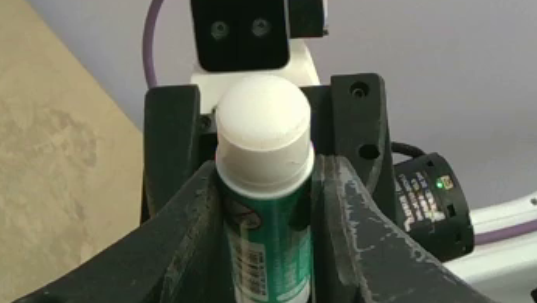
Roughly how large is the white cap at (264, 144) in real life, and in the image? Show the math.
Actual size ≈ 2.2 cm
Edge pixels: (264, 75), (264, 198)
Apparent size = 198 − 75 = 123 px
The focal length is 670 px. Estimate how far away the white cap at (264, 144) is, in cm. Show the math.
Distance from the camera = focal length × actual size ÷ apparent size = 670 × 2.2 ÷ 123 = 12.0 cm
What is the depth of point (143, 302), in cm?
7.2
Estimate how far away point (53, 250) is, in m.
0.60
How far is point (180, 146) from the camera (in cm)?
24.6
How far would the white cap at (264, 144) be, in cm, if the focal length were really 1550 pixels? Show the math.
Distance from the camera = focal length × actual size ÷ apparent size = 1550 × 2.2 ÷ 123 = 27.7 cm
